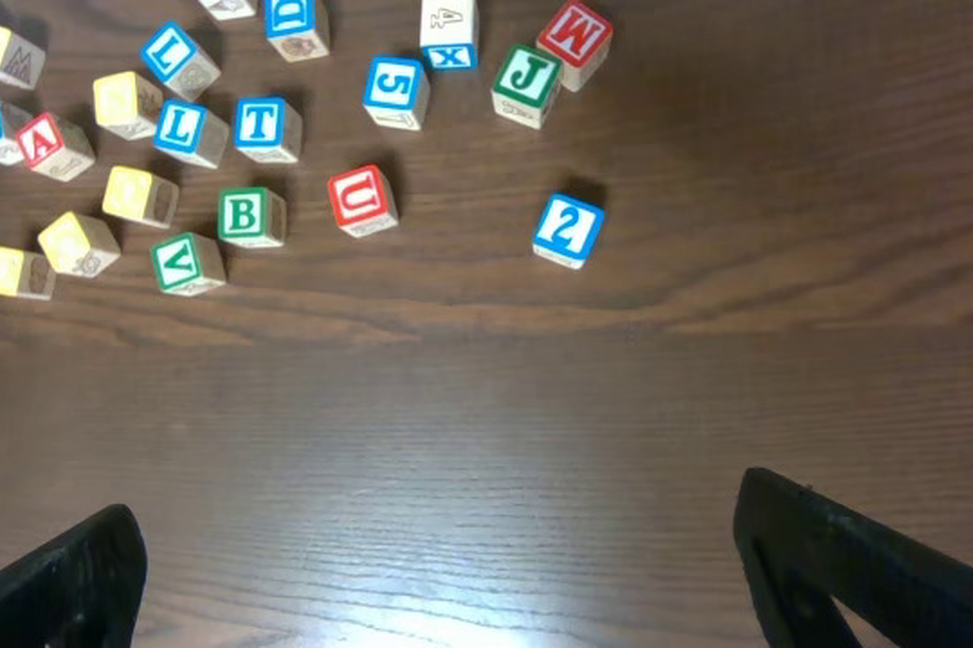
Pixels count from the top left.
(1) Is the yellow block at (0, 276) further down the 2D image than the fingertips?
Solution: No.
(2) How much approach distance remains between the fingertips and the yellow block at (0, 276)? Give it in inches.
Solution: Approximately 11.1 in.
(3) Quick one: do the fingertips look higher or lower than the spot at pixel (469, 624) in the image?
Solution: The fingertips are higher in the image.
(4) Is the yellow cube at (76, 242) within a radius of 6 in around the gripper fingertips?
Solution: No
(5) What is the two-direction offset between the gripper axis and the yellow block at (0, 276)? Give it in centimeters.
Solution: It's 27.4 cm left and 5.9 cm down.
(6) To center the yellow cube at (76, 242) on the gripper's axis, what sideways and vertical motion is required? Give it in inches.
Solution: Move the gripper 8.6 in left and 1.4 in down.
